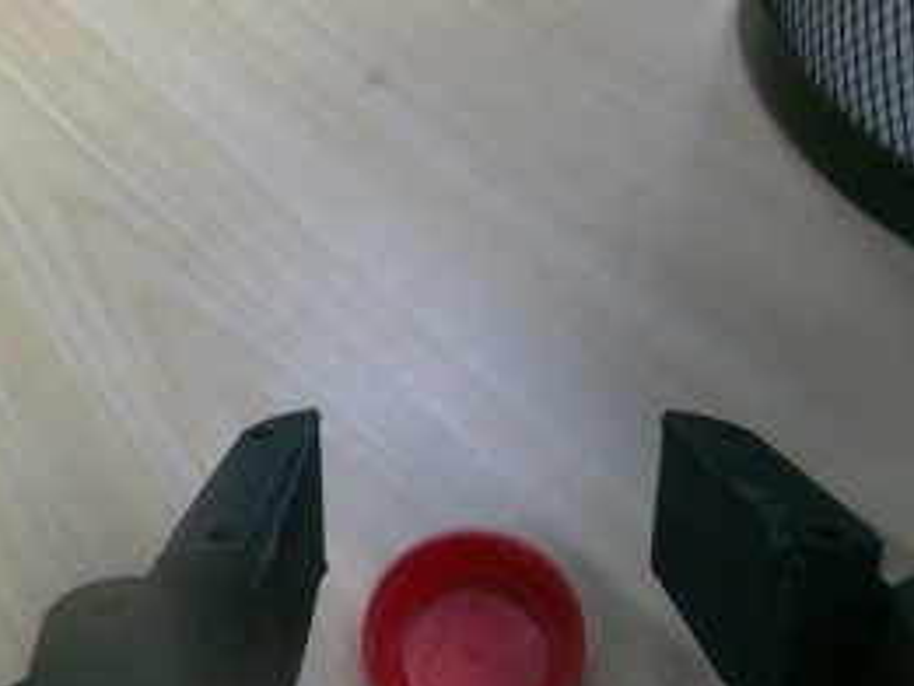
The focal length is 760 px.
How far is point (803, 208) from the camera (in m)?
0.159
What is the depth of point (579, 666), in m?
0.114
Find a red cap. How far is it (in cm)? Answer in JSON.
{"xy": [471, 645], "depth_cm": 12.0}
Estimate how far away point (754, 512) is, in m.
0.076
